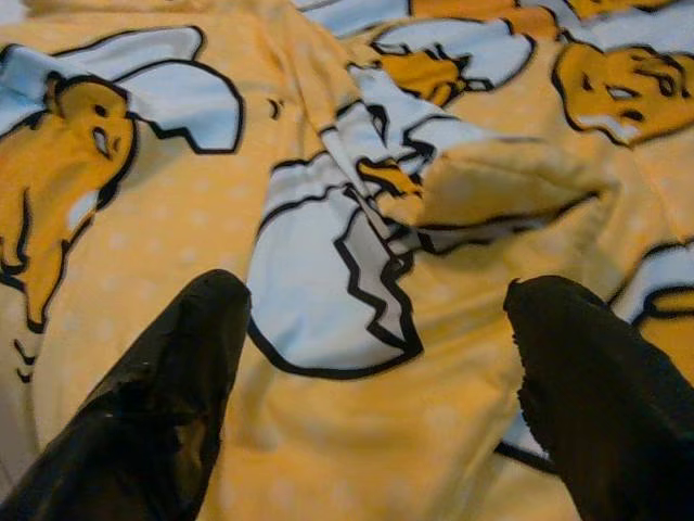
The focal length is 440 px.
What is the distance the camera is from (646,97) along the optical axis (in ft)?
0.97

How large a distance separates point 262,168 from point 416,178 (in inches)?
4.25

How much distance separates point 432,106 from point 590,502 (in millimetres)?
254

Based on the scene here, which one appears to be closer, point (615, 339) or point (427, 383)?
point (615, 339)

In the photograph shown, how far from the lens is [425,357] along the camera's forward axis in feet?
0.63

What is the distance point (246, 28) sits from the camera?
14.58 inches

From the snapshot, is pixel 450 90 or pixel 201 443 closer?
pixel 201 443

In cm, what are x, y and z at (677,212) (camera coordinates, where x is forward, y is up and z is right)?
(23.0, 2.4, 17.4)

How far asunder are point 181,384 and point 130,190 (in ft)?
0.86

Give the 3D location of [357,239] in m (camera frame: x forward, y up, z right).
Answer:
(0.235, 0.009, 0.006)

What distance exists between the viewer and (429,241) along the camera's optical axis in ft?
0.72

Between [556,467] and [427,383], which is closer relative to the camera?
[556,467]

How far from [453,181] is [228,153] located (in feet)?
0.60

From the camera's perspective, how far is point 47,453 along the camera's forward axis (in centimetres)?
5.6

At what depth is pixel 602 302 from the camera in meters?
0.09

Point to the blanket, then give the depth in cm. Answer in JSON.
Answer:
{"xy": [489, 183], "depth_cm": 17.8}

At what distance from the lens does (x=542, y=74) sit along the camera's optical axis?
323 millimetres

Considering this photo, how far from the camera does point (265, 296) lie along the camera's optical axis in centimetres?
22.3
